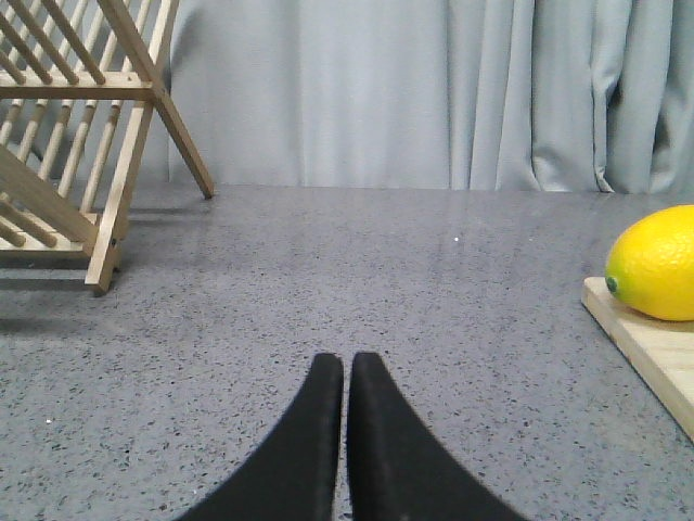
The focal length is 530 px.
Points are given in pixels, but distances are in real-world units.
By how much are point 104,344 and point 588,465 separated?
27.3 cm

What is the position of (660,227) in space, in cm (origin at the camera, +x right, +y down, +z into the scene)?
(18.2, -0.7, 31.3)

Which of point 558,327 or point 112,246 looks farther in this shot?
point 112,246

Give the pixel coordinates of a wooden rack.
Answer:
(75,130)

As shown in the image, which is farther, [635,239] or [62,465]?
[635,239]

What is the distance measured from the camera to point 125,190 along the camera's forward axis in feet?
1.395

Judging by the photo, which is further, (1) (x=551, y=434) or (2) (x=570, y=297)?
(2) (x=570, y=297)

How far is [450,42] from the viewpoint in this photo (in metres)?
0.652

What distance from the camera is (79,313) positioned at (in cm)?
36.9

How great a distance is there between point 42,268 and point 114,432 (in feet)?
0.793

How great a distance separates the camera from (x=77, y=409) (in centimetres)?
27.1

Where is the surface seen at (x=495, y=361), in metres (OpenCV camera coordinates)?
(0.086, 0.072, 0.313)

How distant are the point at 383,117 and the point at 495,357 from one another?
43.1cm

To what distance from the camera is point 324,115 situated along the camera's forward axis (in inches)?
27.27

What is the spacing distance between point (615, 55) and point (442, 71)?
0.637ft

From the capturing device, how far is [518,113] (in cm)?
65.9

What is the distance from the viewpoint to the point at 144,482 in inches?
8.87

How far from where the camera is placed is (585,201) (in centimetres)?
64.7
